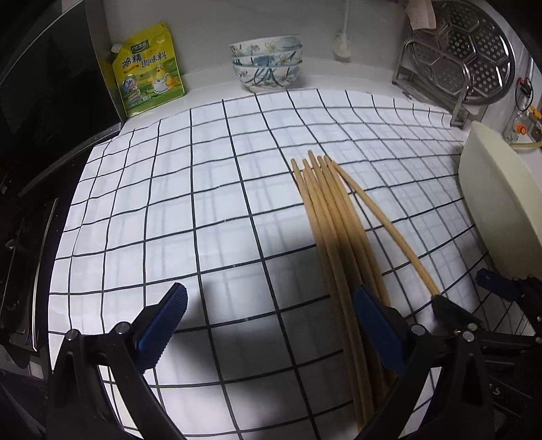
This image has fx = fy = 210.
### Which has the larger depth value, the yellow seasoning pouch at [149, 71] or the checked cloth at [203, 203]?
Probably the yellow seasoning pouch.

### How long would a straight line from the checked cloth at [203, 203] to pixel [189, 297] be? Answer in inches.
Looks like 3.2 inches.

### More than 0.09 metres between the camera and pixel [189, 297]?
Yes

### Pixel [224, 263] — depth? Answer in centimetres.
I'd estimate 14.7 centimetres.

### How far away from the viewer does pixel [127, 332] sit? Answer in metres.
Depth: 0.059 metres.

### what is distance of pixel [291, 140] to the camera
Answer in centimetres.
Around 22.0 centimetres.

